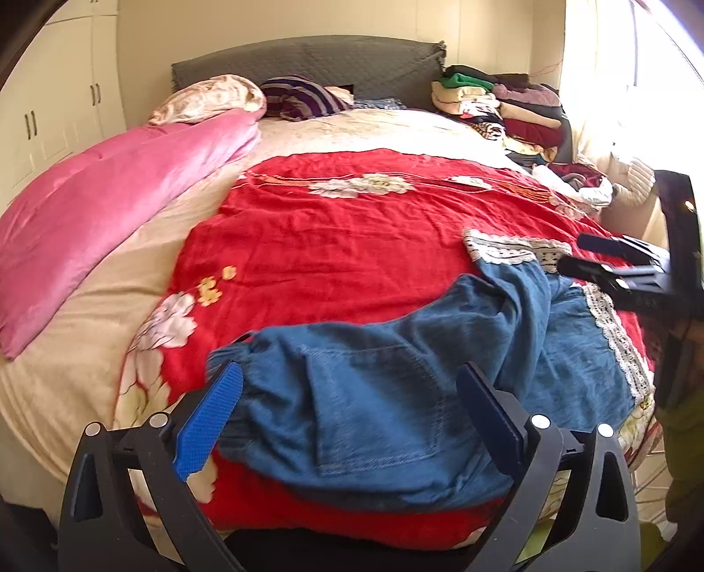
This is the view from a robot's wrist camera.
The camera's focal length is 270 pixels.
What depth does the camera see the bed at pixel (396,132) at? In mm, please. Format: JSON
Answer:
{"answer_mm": 959}
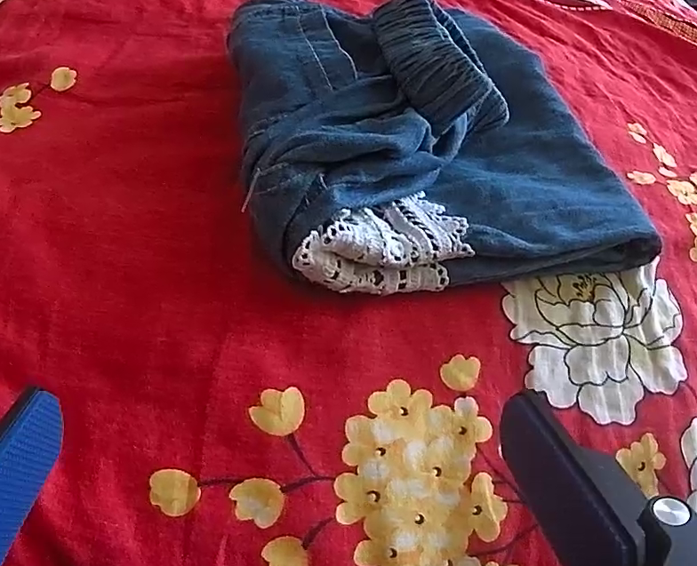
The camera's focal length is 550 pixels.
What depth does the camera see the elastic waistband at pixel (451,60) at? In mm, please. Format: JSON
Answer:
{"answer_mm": 216}
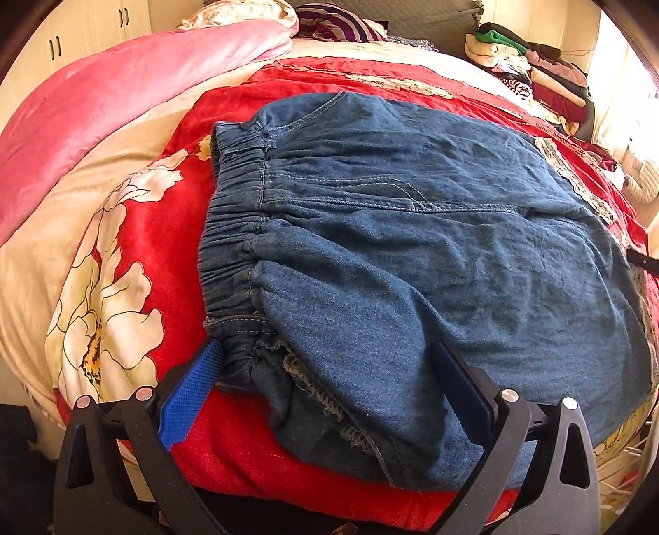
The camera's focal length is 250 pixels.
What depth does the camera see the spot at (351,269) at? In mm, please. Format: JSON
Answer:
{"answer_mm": 99}
